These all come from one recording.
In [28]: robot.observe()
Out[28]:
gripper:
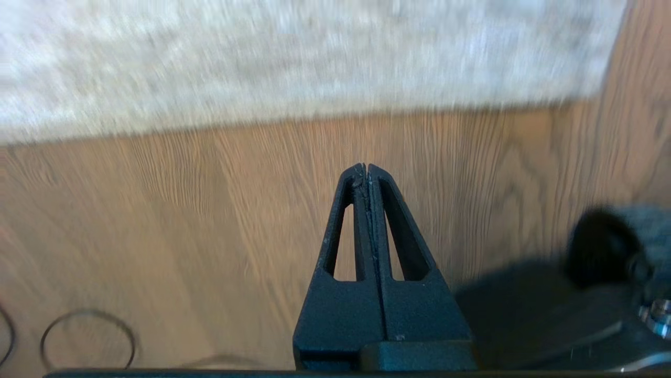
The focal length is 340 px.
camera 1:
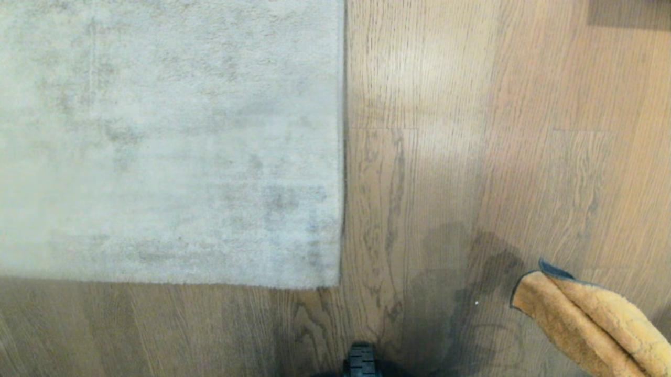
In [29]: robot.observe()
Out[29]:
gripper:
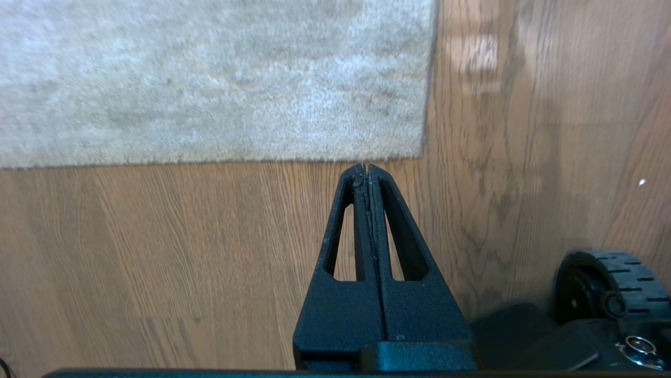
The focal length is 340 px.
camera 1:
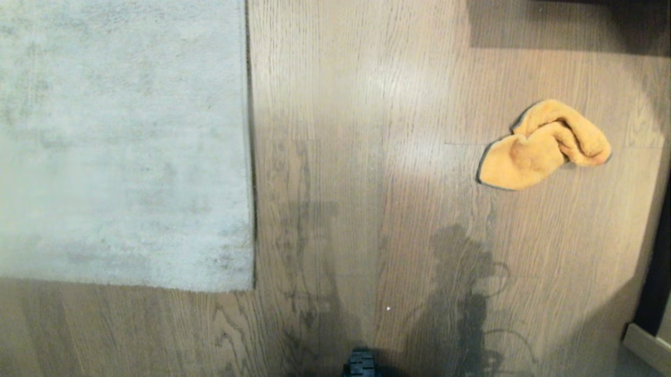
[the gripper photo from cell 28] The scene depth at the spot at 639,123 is 428 mm.
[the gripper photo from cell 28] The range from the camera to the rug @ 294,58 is 399 mm.
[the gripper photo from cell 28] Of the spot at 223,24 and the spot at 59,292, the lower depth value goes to the spot at 223,24.
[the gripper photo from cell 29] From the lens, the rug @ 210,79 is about 443 mm away.
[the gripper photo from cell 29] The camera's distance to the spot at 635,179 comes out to 473 mm.
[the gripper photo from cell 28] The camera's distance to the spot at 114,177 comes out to 508 mm.
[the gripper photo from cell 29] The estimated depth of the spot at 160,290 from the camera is 584 mm.
